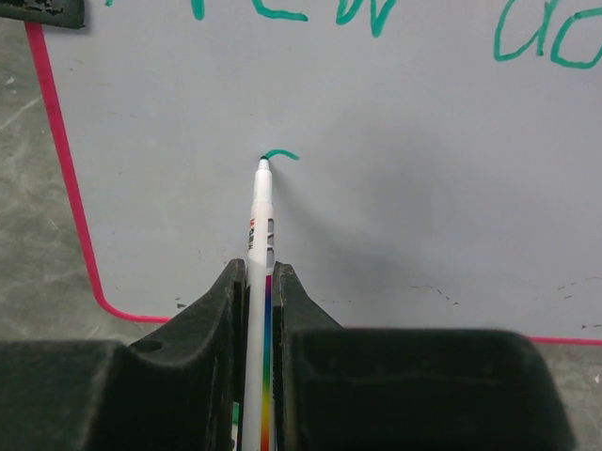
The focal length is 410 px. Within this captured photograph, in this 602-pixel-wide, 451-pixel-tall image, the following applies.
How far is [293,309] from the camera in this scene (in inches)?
4.00

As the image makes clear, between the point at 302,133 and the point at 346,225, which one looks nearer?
the point at 302,133

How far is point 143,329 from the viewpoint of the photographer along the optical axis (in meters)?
0.289

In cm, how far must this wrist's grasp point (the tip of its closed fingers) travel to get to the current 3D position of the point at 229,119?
7.7

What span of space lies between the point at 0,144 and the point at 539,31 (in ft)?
1.147

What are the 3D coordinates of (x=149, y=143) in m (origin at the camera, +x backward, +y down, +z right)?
(-0.187, -0.038, -0.071)

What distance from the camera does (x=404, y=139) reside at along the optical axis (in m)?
0.197

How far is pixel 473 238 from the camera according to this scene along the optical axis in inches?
9.65

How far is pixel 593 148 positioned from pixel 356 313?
164mm

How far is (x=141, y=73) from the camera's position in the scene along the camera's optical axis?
0.166 m

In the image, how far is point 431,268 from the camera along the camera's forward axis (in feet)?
0.854

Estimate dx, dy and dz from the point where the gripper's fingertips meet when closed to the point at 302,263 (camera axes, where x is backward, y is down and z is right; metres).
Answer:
(-0.101, 0.005, 0.014)

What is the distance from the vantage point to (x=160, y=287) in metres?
0.253

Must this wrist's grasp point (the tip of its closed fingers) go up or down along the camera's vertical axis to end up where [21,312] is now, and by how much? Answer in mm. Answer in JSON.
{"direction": "down", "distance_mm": 44}

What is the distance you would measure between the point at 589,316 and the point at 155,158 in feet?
1.031

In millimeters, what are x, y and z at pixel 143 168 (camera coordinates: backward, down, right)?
(-196, -28, -77)

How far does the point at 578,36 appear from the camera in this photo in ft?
0.552

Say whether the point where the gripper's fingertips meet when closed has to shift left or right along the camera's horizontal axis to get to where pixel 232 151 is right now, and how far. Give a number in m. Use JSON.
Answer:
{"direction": "left", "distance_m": 0.019}

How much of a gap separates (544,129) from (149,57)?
0.182m

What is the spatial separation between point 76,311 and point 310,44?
0.245m

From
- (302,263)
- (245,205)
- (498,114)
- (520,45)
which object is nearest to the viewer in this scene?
(520,45)

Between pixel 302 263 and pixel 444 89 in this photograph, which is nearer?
pixel 444 89

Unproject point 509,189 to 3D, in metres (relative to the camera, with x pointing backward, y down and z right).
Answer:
(-0.222, -0.019, 0.111)

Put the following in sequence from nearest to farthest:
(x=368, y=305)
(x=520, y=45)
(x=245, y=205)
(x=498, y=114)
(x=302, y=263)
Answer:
(x=520, y=45) → (x=498, y=114) → (x=245, y=205) → (x=302, y=263) → (x=368, y=305)

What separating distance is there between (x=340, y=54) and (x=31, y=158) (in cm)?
25.9

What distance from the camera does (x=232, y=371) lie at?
0.120m

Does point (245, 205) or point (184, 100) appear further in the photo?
point (245, 205)
